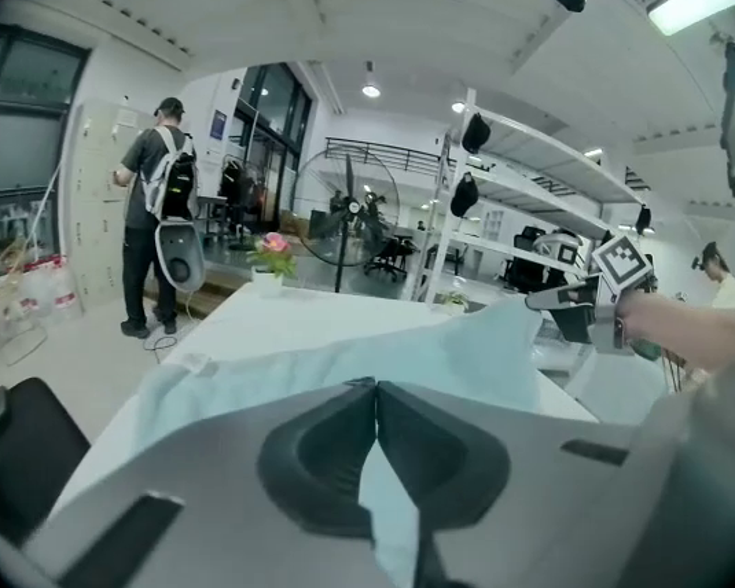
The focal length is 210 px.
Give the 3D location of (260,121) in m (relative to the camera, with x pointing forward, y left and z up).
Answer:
(3.382, 2.367, 3.707)

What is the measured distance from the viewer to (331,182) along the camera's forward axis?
47.80 inches

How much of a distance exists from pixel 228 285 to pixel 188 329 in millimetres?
614

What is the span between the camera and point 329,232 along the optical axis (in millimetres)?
1317

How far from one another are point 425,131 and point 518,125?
6.611 meters

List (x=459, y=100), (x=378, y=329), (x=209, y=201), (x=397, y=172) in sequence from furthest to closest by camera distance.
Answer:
(x=397, y=172) > (x=459, y=100) > (x=209, y=201) > (x=378, y=329)

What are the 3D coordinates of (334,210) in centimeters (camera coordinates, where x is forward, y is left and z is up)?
(127.6, 21.6, 53.9)

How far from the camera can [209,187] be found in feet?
8.511

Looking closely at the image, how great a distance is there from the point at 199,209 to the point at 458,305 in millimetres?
3648

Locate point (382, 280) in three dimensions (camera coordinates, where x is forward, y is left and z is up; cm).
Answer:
(262.7, -19.2, 16.7)

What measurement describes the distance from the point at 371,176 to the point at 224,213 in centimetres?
294.0

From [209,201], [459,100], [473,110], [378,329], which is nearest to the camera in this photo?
[378,329]

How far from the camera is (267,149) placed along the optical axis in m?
4.086

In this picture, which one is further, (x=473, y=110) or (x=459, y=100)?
(x=459, y=100)

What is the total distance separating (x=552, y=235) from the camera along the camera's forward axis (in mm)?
1335

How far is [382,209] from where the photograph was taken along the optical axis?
4.662 ft

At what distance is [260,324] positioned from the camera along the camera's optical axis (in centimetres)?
38.5

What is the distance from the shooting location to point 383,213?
143.6cm

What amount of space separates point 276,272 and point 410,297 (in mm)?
1855

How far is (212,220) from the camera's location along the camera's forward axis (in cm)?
279.8

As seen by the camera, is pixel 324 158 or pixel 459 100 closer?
pixel 324 158

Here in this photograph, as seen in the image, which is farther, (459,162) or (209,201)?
(209,201)

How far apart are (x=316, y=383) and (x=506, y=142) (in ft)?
6.410
